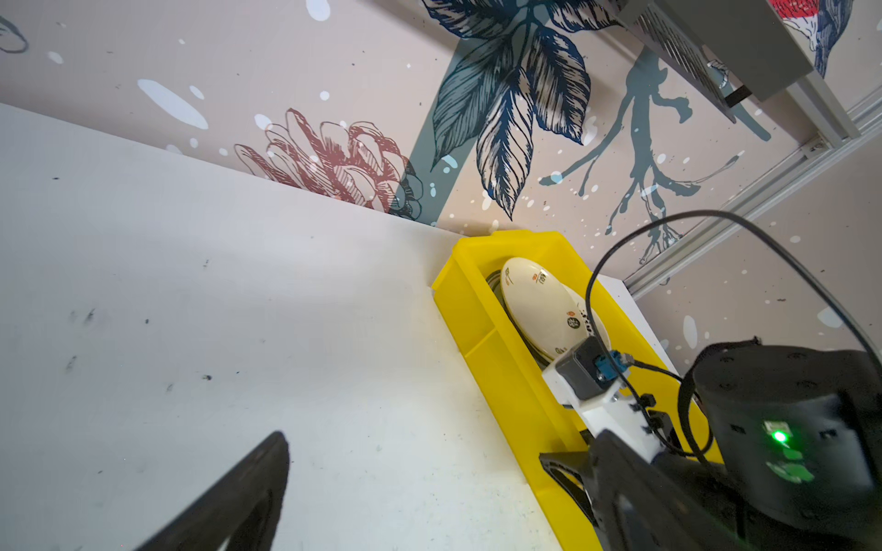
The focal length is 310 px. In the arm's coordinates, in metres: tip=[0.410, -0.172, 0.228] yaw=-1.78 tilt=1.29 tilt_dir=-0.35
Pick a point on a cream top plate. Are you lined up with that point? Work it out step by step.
Cream top plate: at (534, 305)
Going straight down, the gripper lands at: (300, 541)
Offset right in the image ≈ 0.216 m
Offset up in the image ≈ 0.229 m
Image right, in the arm's axes = (cos(yaw), sin(yaw)) = (cos(-1.78), sin(-1.78)) = (-0.208, -0.978)
Image up, in the arm's axes = (-sin(yaw), cos(yaw)) = (0.978, -0.208)
Move = offset right · image right + offset up · image up = 0.216 · (-0.208, -0.978) + 0.229 · (0.978, -0.208) = (0.179, -0.259) m
New position = tip + move = (0.410, -0.172) + (0.179, -0.259) = (0.589, -0.431) m
Distance to move = √(0.179² + (-0.259)²) = 0.315 m
Lined up (within 0.02 m)? 0.315 ≥ 0.02, so no
